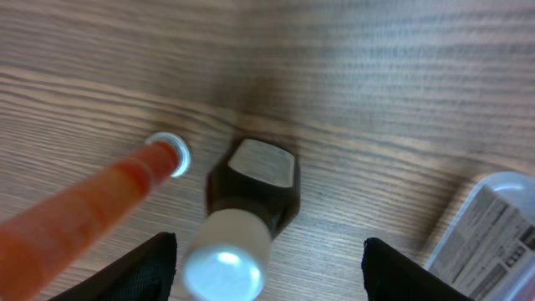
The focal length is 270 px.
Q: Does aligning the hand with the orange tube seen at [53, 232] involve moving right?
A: No
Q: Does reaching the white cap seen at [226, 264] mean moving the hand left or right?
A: left
